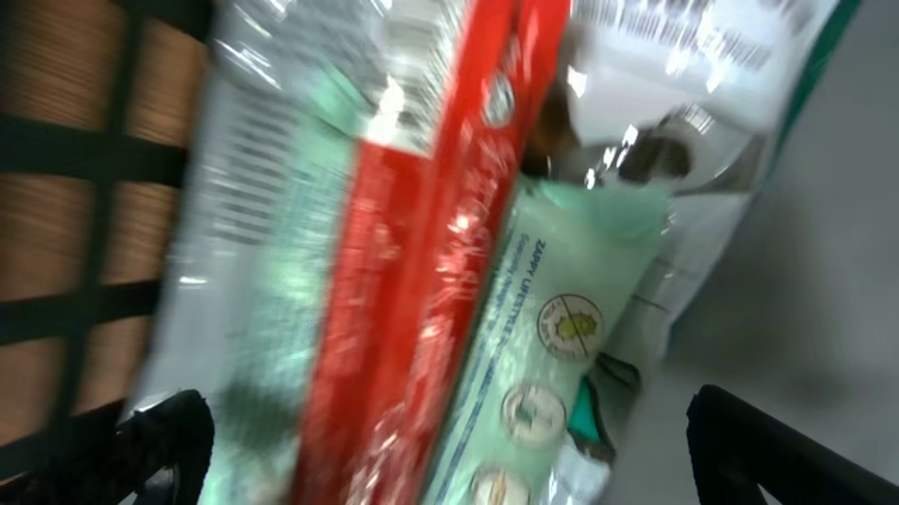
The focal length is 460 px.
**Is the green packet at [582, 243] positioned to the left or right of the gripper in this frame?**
right

